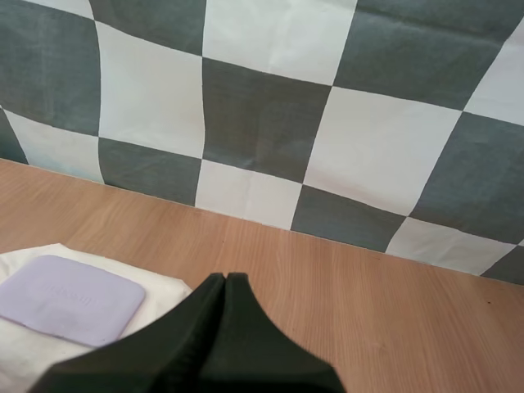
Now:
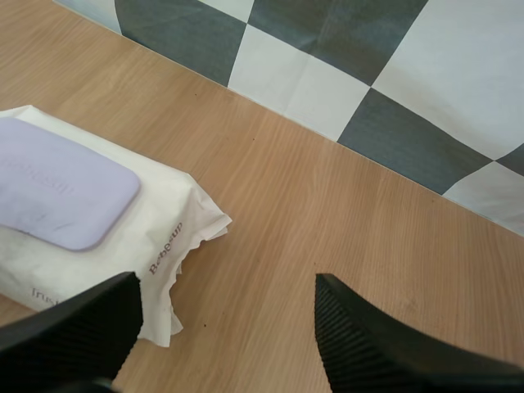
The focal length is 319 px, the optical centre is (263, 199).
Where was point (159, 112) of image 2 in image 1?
[143, 236]
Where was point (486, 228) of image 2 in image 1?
[428, 271]
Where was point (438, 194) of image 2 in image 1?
[381, 252]
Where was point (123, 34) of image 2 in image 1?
[106, 183]
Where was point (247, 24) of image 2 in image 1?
[202, 159]
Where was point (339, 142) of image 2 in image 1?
[292, 230]
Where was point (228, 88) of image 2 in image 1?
[195, 207]
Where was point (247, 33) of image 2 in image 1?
[203, 165]
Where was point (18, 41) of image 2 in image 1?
[25, 205]
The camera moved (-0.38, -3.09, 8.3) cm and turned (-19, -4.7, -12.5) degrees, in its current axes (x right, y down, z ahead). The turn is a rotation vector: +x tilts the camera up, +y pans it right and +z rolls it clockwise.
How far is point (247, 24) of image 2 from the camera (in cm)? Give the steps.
Same point in image 1: (202, 159)
Lens distortion: small
With the camera's turn undone = (202, 159) rotated by (19, 4.7, 12.5) degrees = (247, 33)
Parallax in y = 33 - 24 = 9 px, too small to triangulate
Depth ≈ 35.0 cm
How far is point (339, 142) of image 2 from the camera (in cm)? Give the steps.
Same point in image 1: (292, 230)
Lens distortion: small
With the camera's turn undone = (292, 230) rotated by (19, 4.7, 12.5) degrees = (324, 132)
Parallax in x = 324 - 339 = -15 px
Pixels from centre = 324 - 263 = 61 px
Depth = (focal length * move right - pixels from centre * move ahead) / parallax = (319 * (-0.38) - 61 * 8.3) / (-15) = (-121.22 - 506.3) / (-15) = -627.52 / (-15) = 41.8 cm
